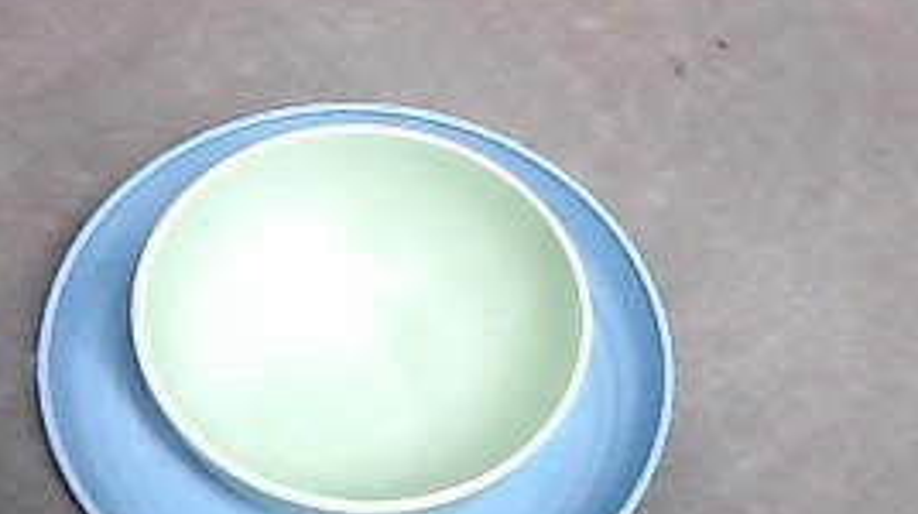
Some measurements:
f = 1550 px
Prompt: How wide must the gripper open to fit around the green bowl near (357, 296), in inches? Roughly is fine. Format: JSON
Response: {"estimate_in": 6}

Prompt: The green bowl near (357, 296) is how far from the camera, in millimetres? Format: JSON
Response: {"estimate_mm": 531}

